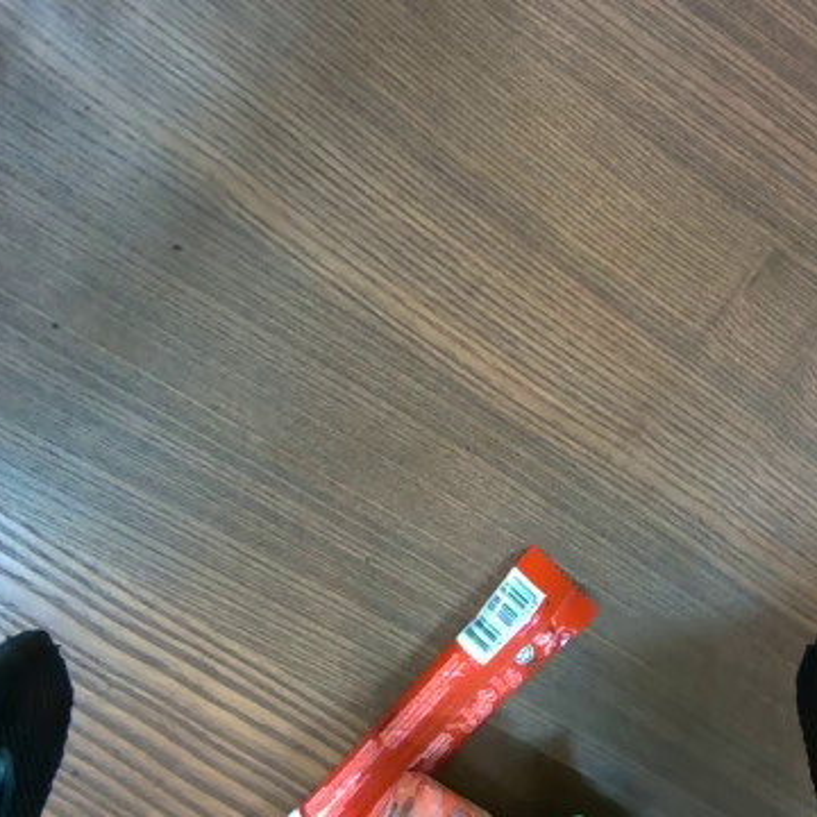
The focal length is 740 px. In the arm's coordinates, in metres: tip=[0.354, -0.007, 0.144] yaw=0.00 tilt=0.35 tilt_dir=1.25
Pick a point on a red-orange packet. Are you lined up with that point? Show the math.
Red-orange packet: pixel (538, 609)
Where the gripper would land: (384, 452)
Error right in the picture ≈ 0.053 m
Error up in the picture ≈ -0.055 m
Picture right, in the arm's axes = (cos(yaw), sin(yaw)) = (cos(0.00), sin(0.00)) = (1.000, 0.000)
Picture up, in the arm's axes = (-sin(yaw), cos(yaw)) = (0.000, 1.000)
Move = error right × picture right + error up × picture up = 0.053 × (1.000, 0.000) + (-0.055) × (0.000, 1.000) = (0.053, -0.055) m
Goal = tip + move = (0.354, -0.007) + (0.053, -0.055) = (0.407, -0.062) m
Distance to move = √(0.053² + (-0.055)²) = 0.076 m
Lined up (within 0.02 m)? 0.076 ≥ 0.02, so no
